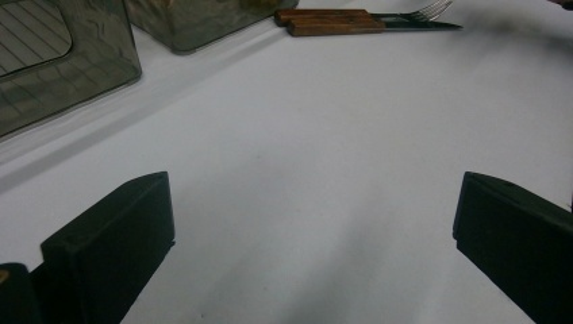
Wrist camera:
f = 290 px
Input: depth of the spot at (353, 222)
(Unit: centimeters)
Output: 15.3
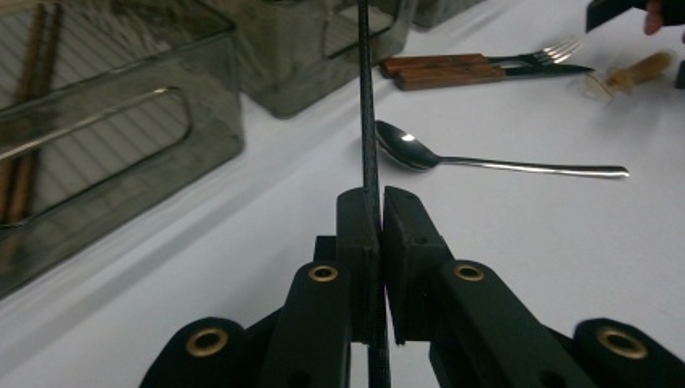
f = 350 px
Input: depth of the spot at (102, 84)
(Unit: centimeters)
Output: 12.6
